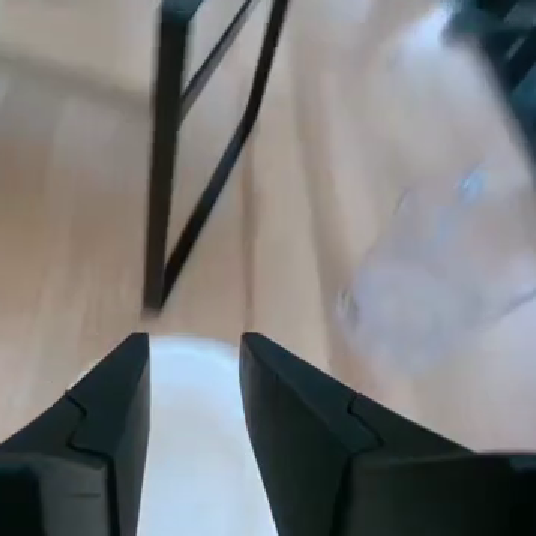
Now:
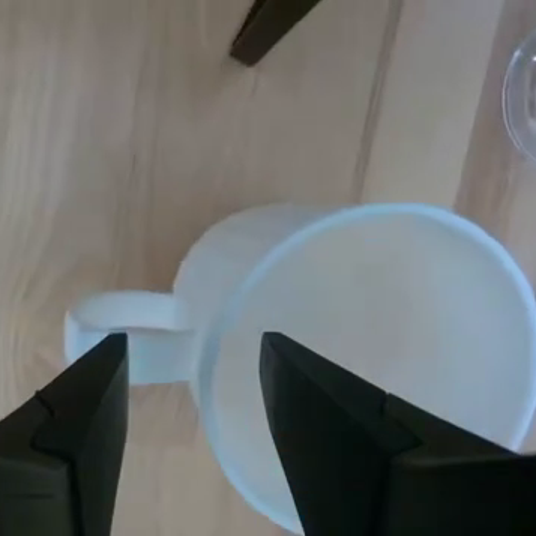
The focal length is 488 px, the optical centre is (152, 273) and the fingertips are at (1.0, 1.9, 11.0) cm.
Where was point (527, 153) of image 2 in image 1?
[359, 351]
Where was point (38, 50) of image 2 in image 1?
[17, 317]
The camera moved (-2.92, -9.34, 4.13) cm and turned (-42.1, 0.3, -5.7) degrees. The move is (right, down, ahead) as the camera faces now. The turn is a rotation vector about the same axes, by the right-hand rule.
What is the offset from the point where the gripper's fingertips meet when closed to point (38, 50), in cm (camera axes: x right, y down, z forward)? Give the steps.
Match in image 1: (17, 317)
Lens distortion: small
Corrected for the turn = (17, 317) rotated by (42.1, -0.3, 5.7) degrees = (-4, -114)
Shift in y = -114 - 50 = -164 px
Pixels from centre = -114 - 273 = -387 px
Depth = (focal length * move down - pixels from centre * move ahead) / shift = (488 * (-9.34) - (-387) * 4.13) / (-164) = (-4557.92 - (-1598.31)) / (-164) = -2959.61 / (-164) = 18.0 cm
Right of the camera = (x - centre x) * depth / focal length = (38 - 152) * 18.0 / 488 = -4.2 cm
Down from the camera = (y - centre y) * depth / focal length = (50 - 273) * 18.0 / 488 = -8.2 cm
Offset = (right, down, depth) - fingertips = (-4.2, -8.2, 18.0) - (1.0, 1.9, 11.0) = (-5.2, -10.1, 7.0) cm
Is that point where the fingertips would close? no
